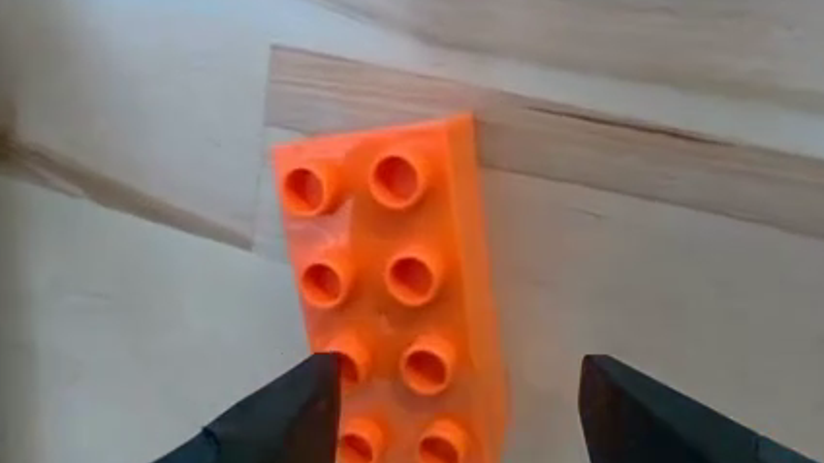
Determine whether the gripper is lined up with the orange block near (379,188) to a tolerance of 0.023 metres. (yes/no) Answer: No
